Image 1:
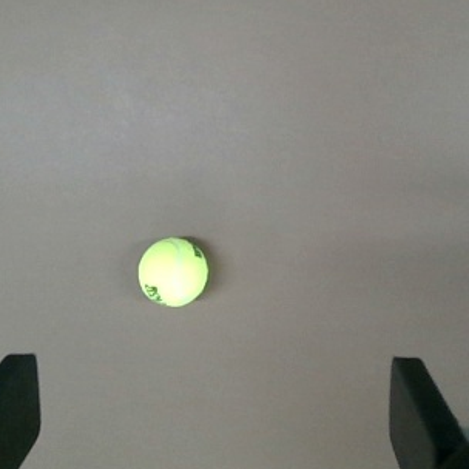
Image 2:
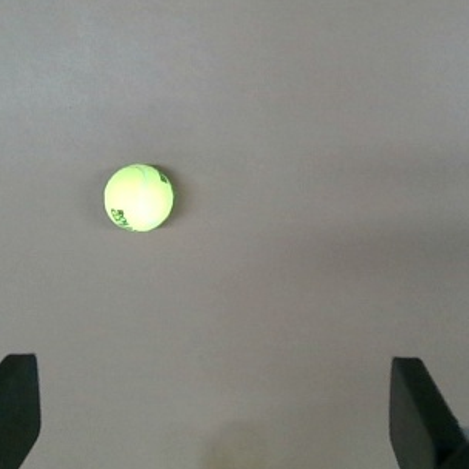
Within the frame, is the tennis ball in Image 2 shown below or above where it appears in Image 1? above
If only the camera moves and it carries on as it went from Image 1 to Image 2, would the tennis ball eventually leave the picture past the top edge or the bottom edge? the top edge
